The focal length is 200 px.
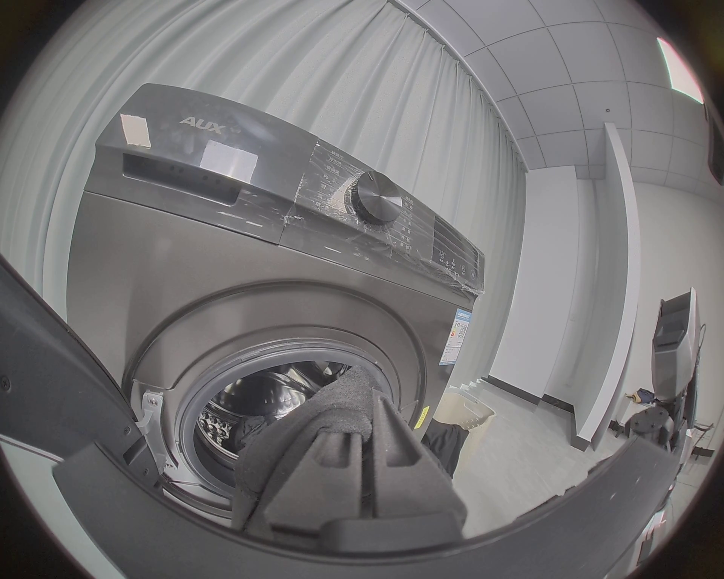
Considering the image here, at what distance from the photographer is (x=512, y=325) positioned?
193.3cm

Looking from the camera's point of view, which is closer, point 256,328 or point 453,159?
point 256,328

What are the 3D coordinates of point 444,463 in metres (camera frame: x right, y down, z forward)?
(0.257, 0.537, 0.455)

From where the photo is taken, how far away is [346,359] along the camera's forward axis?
9.03 inches

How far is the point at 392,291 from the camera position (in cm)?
24.1

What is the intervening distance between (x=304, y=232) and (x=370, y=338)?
0.506ft

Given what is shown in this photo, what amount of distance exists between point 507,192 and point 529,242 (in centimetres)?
75.4

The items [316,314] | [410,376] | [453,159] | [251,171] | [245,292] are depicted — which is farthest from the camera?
[453,159]

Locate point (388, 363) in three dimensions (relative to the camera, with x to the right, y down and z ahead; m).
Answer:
(0.040, 0.109, 0.279)

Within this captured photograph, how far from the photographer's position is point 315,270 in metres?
0.19

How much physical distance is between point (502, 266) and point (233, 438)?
2.23 m

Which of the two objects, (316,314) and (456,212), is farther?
(456,212)

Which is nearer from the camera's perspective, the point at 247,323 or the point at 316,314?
the point at 247,323

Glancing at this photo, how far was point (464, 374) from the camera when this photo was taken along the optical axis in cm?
163.8

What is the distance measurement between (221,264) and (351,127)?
0.89 m

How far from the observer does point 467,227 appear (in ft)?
4.02

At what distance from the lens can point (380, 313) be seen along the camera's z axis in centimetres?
24.9

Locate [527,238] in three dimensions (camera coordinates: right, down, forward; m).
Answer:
(2.042, -0.640, 1.916)

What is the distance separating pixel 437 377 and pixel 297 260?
1.063ft

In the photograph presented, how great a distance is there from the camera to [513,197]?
5.589 feet

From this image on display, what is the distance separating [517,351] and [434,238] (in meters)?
2.42

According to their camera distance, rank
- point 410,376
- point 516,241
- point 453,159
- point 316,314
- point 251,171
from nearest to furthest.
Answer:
point 251,171, point 316,314, point 410,376, point 453,159, point 516,241

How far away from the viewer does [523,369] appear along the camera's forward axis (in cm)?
172.6
